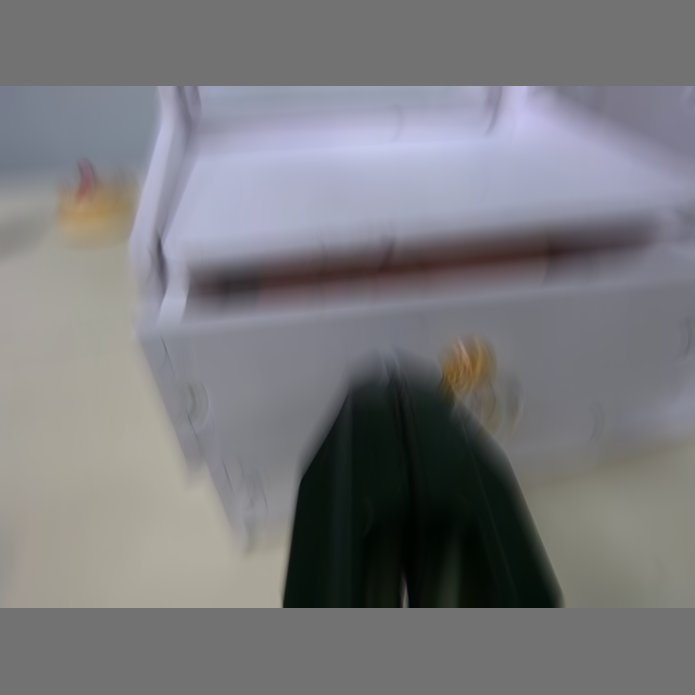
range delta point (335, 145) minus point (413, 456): 12.2 cm
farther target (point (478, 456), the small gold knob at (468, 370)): the small gold knob at (468, 370)
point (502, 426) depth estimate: 12.1 cm
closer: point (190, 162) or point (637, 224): point (637, 224)
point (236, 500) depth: 14.9 cm
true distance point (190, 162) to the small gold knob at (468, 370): 13.4 cm
